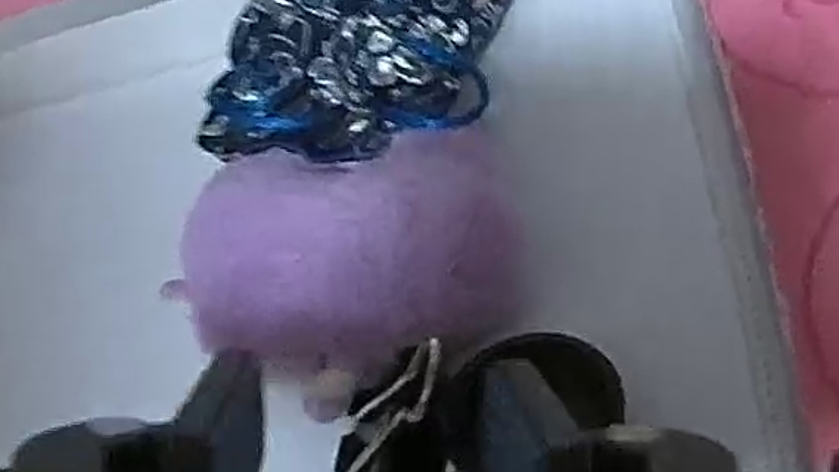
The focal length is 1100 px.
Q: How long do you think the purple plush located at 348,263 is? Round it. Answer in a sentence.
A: I'd put the purple plush located at 348,263 at 7 cm.
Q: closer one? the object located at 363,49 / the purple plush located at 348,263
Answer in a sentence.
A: The purple plush is closer to the camera.
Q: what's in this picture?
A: a fuzzy light purple item lies on a white surface between a shiny dark blue and silver piece and some black objects, with pink material around the edges.
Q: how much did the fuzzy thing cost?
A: can't tell from a photo
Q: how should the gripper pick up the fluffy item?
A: gently, with a light squeeze around its sides
